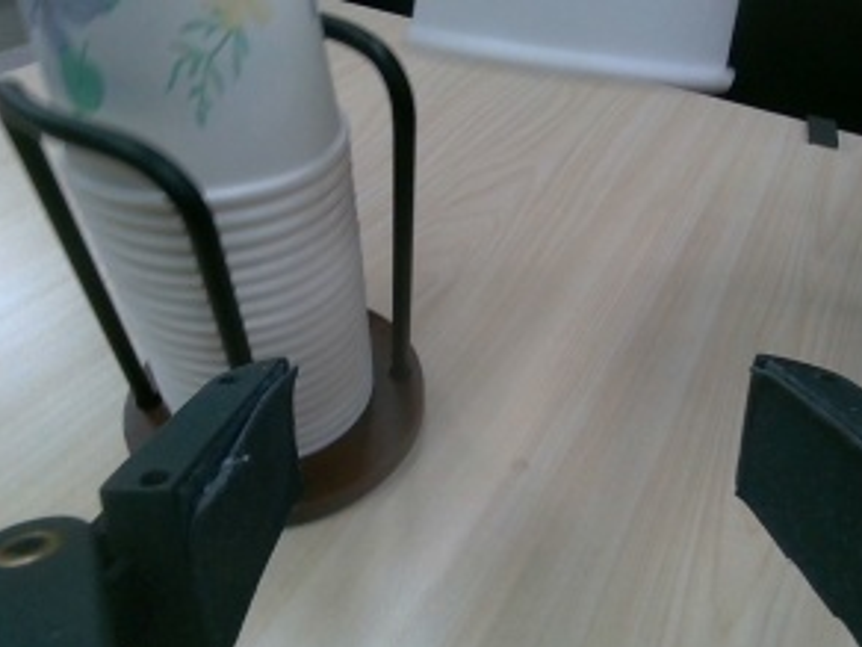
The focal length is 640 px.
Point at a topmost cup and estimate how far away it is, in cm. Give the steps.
Pixel: (199, 75)
Opposite edges: (54, 94), (332, 94)
Span in the image = 332 − 54 = 278 px
Real span ≈ 5.9 cm
Distance from the camera = focal length × real span / span in the image = 640 × 5.9 / 278 = 13.6 cm
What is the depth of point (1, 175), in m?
0.347
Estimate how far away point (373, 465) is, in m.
0.216
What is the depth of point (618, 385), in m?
0.267
